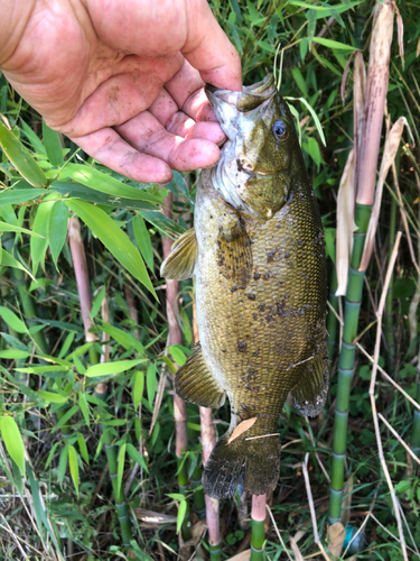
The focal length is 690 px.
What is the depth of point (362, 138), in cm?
60.8
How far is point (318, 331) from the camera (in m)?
0.554
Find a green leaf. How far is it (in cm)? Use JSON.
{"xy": [100, 196], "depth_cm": 46.8}
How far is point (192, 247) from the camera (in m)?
0.542
